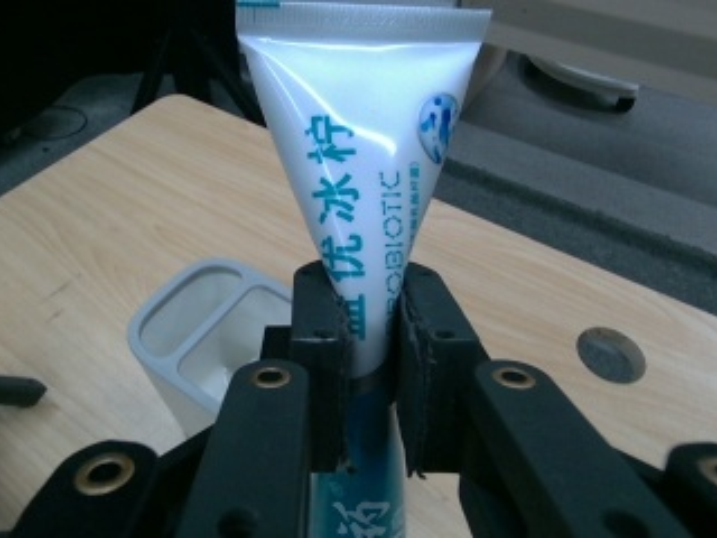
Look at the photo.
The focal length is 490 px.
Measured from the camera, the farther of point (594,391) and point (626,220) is point (626,220).
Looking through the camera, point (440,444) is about 0.080 meters away.
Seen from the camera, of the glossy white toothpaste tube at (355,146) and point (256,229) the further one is point (256,229).
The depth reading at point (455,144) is 1.579 meters.
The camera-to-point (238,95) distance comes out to 1.458 meters.
